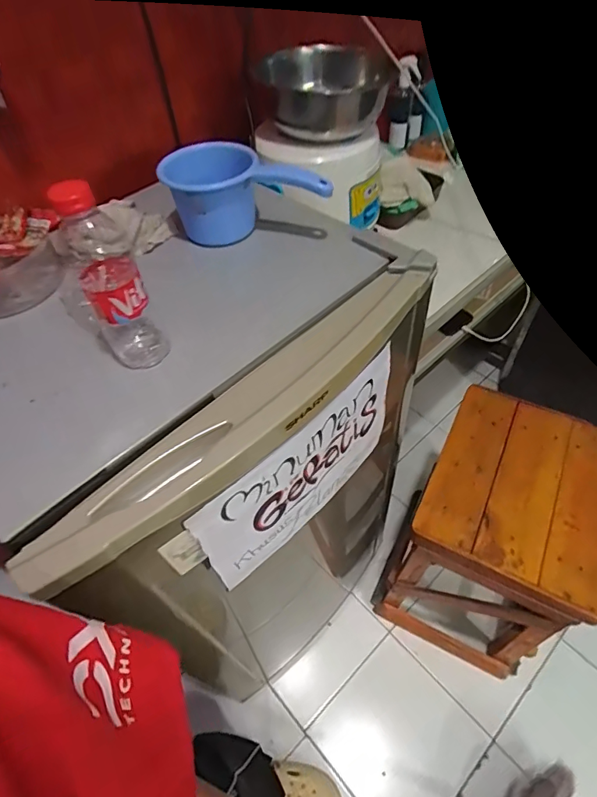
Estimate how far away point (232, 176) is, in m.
0.528
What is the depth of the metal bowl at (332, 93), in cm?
71.3
